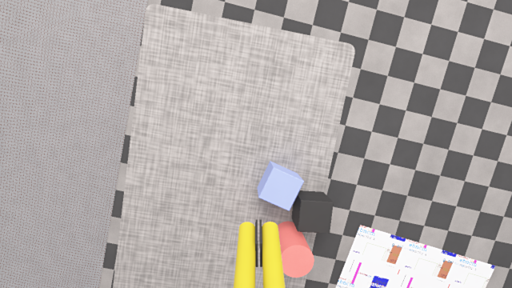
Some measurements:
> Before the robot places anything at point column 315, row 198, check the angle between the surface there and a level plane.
89 deg
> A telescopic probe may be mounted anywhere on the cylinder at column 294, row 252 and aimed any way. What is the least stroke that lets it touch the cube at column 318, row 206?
0.5 cm
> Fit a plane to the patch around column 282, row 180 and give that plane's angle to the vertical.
90 deg
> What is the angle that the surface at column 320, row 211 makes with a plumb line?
90 deg
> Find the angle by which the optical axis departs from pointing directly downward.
7 deg
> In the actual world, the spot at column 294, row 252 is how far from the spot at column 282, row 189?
6.8 cm
